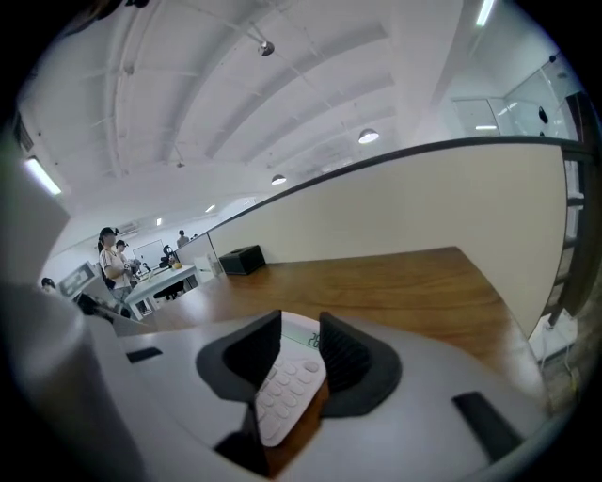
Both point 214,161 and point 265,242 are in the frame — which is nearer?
point 265,242

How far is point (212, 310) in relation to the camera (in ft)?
1.14

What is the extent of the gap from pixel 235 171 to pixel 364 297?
18.433ft

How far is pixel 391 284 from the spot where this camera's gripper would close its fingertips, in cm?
23.9

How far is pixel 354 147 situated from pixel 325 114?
166.0 cm

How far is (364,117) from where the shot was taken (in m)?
3.00

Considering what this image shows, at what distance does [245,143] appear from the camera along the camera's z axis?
3.59m

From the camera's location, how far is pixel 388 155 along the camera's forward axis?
0.30 metres

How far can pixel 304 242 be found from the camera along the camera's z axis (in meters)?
0.51

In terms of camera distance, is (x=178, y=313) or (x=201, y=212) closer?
(x=178, y=313)

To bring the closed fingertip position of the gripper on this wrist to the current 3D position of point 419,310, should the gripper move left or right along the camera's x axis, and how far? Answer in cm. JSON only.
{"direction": "right", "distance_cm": 18.7}

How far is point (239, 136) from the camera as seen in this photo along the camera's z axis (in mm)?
3230

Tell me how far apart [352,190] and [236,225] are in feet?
1.92

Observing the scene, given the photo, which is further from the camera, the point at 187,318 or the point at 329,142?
the point at 329,142

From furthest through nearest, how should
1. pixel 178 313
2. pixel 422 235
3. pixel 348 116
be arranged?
pixel 348 116 → pixel 178 313 → pixel 422 235

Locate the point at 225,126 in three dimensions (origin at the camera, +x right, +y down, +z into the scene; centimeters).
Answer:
(-196.0, -290.3, 276.2)

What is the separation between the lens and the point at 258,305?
32.5cm

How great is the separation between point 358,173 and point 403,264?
0.848 feet

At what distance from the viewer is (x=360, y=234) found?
39.6cm

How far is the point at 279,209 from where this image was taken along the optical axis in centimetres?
51.8

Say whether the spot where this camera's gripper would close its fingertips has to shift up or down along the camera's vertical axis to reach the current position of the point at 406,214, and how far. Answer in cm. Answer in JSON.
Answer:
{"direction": "up", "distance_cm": 12.2}

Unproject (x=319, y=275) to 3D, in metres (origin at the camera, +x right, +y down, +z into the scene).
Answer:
(0.047, 0.097, 0.390)

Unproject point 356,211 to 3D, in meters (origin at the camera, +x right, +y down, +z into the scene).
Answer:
(0.151, -0.083, 0.381)

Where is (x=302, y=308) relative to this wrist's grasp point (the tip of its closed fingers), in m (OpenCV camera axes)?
(0.007, 0.085, 0.167)

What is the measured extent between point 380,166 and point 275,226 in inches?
16.32

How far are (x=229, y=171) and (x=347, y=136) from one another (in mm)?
4103

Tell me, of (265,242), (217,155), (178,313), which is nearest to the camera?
(178,313)
